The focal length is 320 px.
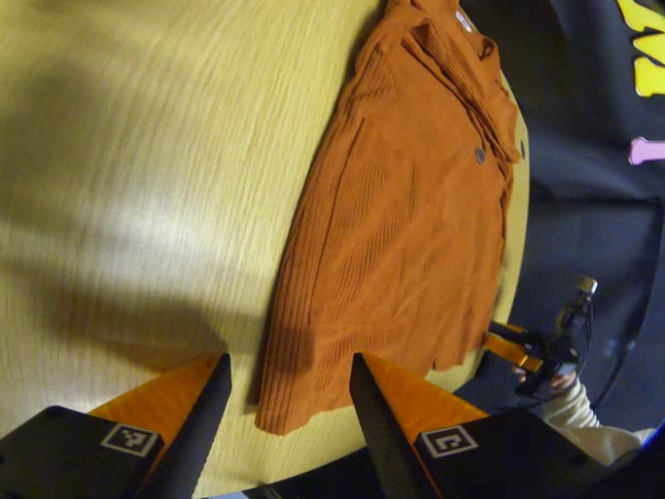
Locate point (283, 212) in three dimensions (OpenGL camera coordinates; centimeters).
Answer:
(-2.3, 1.9, -14.2)

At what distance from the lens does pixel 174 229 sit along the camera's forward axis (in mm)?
106

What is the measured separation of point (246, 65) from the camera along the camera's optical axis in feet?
0.366

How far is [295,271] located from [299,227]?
2.4 centimetres

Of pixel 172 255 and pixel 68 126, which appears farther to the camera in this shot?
pixel 172 255

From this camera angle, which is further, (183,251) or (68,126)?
(183,251)

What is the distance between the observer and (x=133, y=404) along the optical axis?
0.072 metres

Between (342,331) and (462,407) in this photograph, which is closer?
(462,407)

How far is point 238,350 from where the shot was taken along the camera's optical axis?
0.450ft

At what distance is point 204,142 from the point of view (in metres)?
0.108

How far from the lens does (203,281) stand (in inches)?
4.69

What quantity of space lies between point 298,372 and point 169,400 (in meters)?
0.083

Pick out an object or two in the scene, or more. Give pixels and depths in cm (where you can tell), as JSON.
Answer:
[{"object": "orange button-up garment", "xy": [403, 198]}, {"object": "wooden table", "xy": [63, 169], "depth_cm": 7.1}]

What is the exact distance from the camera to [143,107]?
8.6cm

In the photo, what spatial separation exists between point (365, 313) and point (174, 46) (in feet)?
0.618

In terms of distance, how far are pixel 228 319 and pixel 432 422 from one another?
0.318 feet

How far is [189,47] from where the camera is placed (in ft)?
0.296

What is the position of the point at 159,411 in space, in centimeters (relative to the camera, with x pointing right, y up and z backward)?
(-5.0, -5.7, -7.2)
